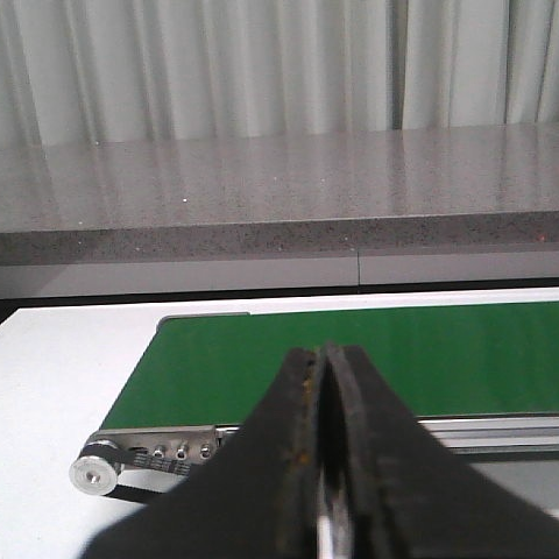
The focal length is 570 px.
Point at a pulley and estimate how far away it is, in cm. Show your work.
Pixel: (92, 471)
Endpoints: (70, 467), (115, 482)
Size in pixels = sqrt((115 - 70)^2 + (482 - 467)^2) = 47 px
Real size ≈ 2.7 cm
Depth = focal length * real size / size in pixels = 570 * 2.7 / 47 = 32.7 cm
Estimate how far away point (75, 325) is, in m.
0.641
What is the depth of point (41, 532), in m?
0.369
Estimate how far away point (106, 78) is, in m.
1.139
